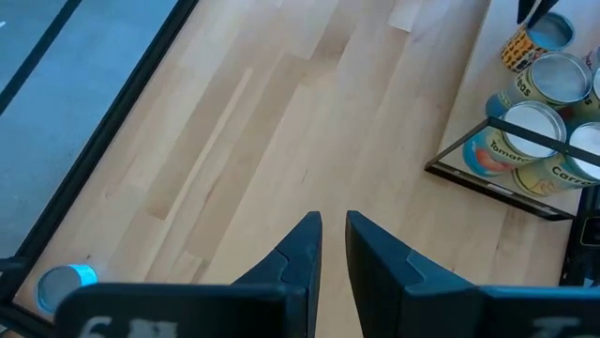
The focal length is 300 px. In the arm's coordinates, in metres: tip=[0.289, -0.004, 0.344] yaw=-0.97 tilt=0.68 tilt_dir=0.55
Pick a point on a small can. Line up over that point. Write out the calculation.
Small can: pixel (553, 84)
Where the gripper would land: (300, 264)
Error right in the image: about 0.291 m
Error up in the image: about 0.195 m
Image right, in the arm's axes = (cos(yaw), sin(yaw)) = (cos(-0.97), sin(-0.97)) = (0.565, -0.825)
Image up, in the arm's axes = (-sin(yaw), cos(yaw)) = (0.825, 0.565)
Move = error right * image right + error up * image up = 0.291 * (0.565, -0.825) + 0.195 * (0.825, 0.565) = (0.325, -0.130) m
Goal = tip + move = (0.289, -0.004) + (0.325, -0.130) = (0.614, -0.134) m
Distance to move = sqrt(0.325^2 + (-0.130)^2) = 0.350 m
Lined up to begin with (within 0.02 m)? 0.350 >= 0.02, so no
